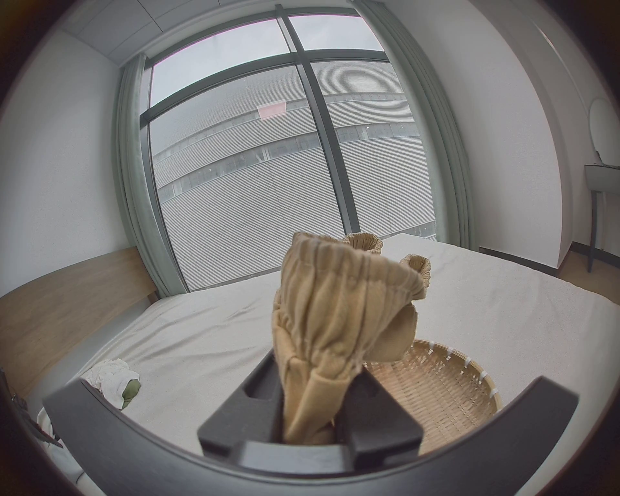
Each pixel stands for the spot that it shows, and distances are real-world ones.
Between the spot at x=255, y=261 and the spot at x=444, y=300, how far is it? 110.1 cm or so.
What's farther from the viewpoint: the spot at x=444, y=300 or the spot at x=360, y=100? That would be the spot at x=360, y=100.
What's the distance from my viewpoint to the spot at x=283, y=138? 103.5 cm.
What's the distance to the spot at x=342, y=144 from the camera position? 98.6 cm from the camera.
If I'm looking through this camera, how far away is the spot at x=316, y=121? Its depth is about 100.6 cm.
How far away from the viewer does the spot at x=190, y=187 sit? Maybe 104.1 cm.
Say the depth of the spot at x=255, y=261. Somewhere near 116.8 cm.
